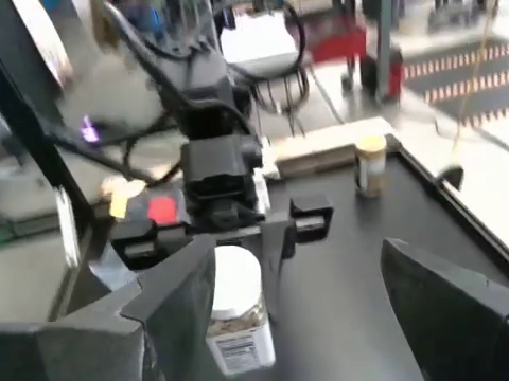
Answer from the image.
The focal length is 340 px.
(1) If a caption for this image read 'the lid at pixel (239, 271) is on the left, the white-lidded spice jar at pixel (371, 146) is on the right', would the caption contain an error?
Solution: no
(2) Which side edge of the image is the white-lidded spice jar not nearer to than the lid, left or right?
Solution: left
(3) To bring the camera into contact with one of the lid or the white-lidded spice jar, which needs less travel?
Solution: the lid
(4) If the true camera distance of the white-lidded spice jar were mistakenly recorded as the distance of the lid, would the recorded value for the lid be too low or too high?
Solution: too high
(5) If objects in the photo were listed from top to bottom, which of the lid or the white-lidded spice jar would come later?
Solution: the lid
